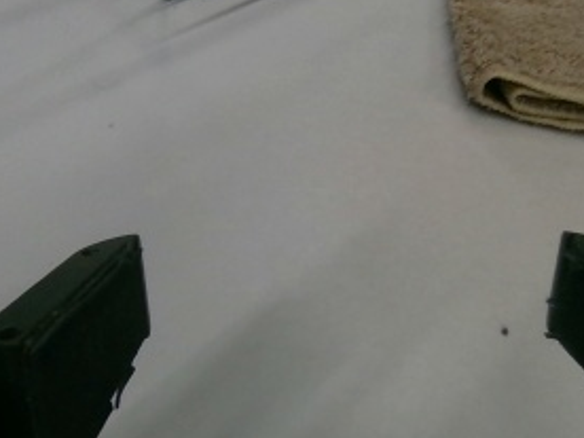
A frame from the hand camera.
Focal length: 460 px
which nearer the towel near x=582, y=45 or the surface at x=206, y=252: surface at x=206, y=252
the surface at x=519, y=394 vs the surface at x=102, y=111 closest: surface at x=519, y=394
the surface at x=390, y=121 z distance from camera (m): 0.201
the surface at x=472, y=265 camera distance (m): 0.166
the surface at x=553, y=9 depth from viewpoint (m): 0.233
the surface at x=415, y=365 distance from lens (m): 0.144
direct distance the towel near x=582, y=45–the surface at x=472, y=265 (m): 0.132
